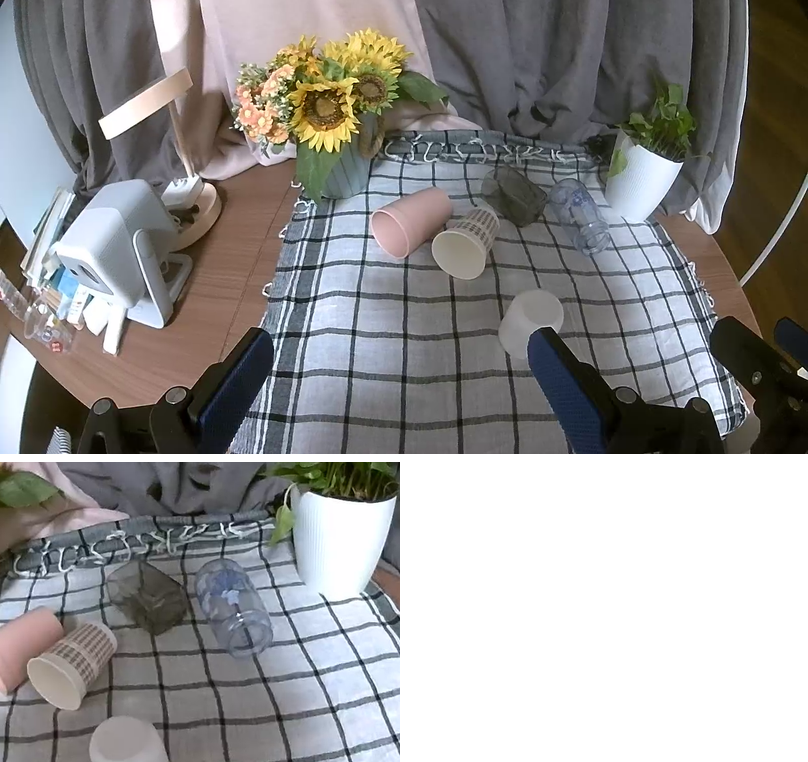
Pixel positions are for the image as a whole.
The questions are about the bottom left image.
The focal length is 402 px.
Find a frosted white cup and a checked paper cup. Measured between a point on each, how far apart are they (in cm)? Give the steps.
Frosted white cup: pixel (129, 757), depth ~ 31.7 cm
Checked paper cup: pixel (72, 663), depth ~ 40.9 cm
Offset in the image plane ~ 10.1 cm
Depth offset = 40.9 - 31.7 = 9.2 cm
Total distance = sqrt(offset in the image plane**2 + depth offset**2) = sqrt(10.1**2 + 9.2**2) = 13.7 cm
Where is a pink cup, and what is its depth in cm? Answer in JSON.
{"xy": [17, 649], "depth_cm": 44.1}
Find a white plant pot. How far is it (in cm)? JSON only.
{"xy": [343, 544], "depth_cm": 44.5}
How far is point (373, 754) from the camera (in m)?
0.35
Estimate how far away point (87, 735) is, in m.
0.41
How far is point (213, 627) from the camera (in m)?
0.45
